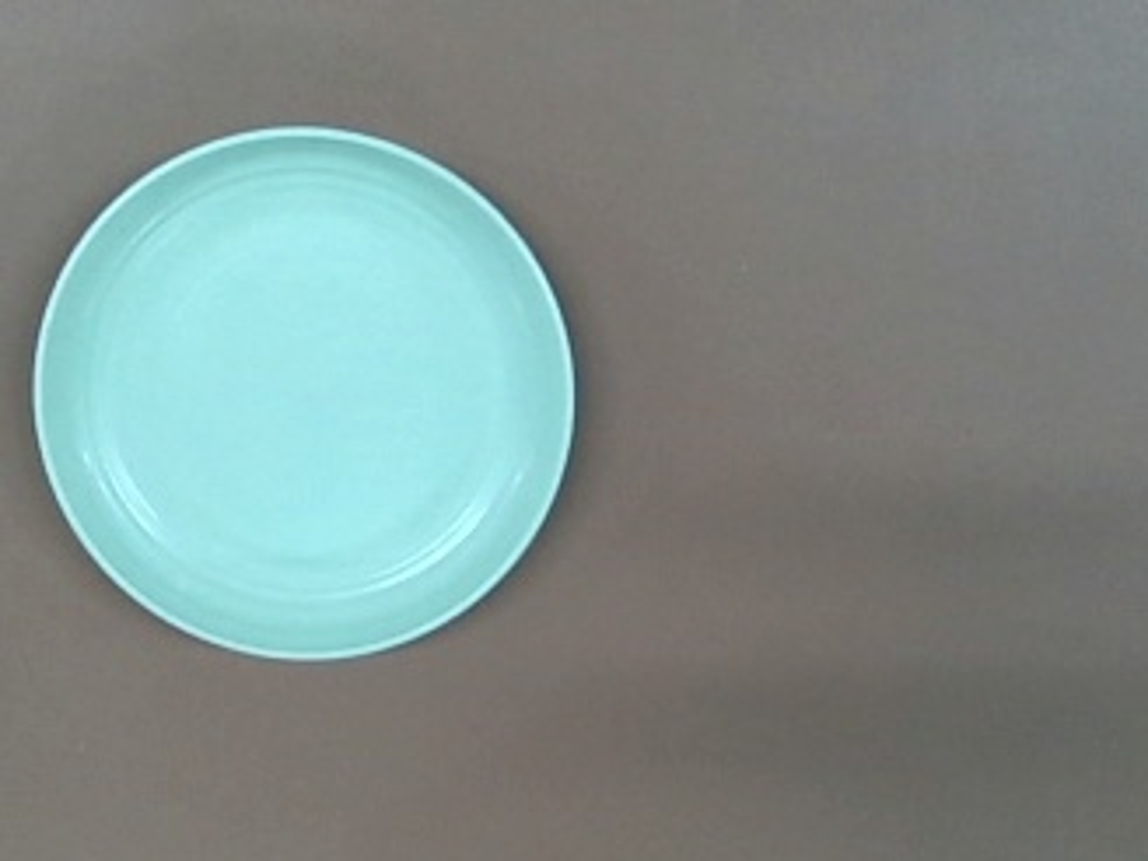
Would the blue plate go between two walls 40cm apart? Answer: yes
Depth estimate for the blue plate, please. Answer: I'd estimate 51.3cm.
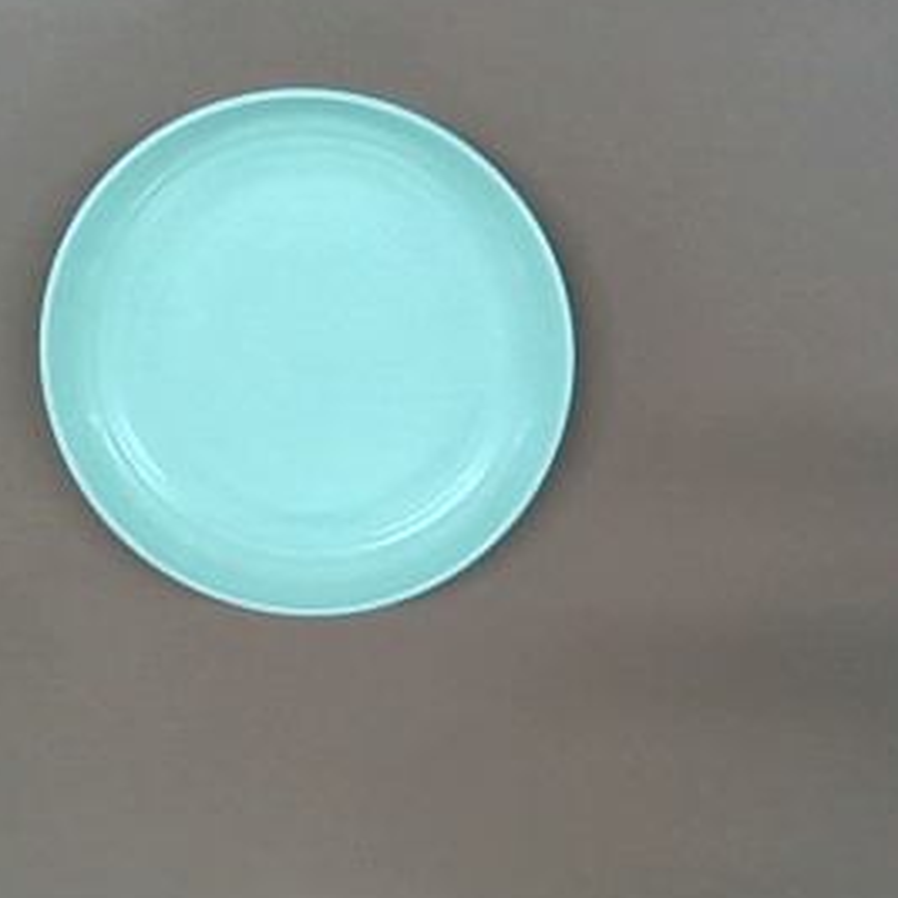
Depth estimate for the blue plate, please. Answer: I'd estimate 50.0cm.
